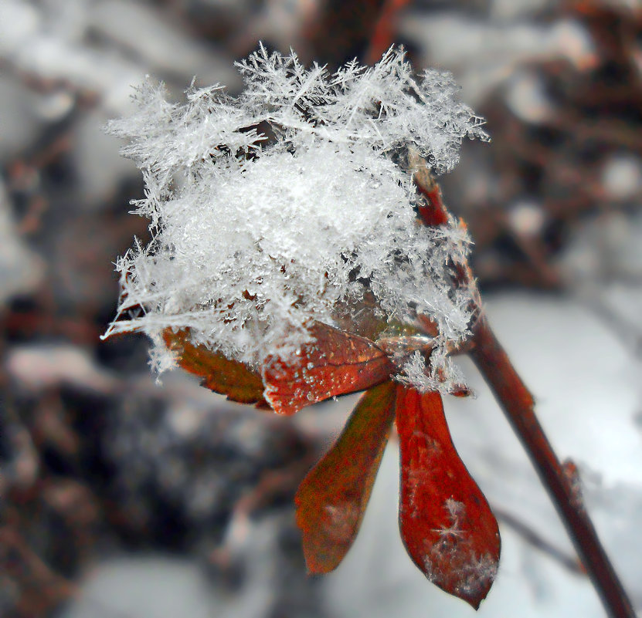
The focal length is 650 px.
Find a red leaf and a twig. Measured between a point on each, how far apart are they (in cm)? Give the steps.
Red leaf: pixel (443, 503), depth ≈ 4.1 cm
Twig: pixel (528, 423), depth ≈ 4.4 cm
Offset in the image plane ≈ 0.8 cm
Depth offset = 4.4 − 4.1 = 0.3 cm
Distance = √(offset in the image plane² + depth offset²) = √(0.8² + 0.3²) = 0.9 cm
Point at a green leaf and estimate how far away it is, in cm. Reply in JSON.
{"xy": [344, 482], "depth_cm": 4.2}
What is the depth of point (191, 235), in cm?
3.9
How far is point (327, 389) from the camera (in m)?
0.038
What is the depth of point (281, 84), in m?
0.043
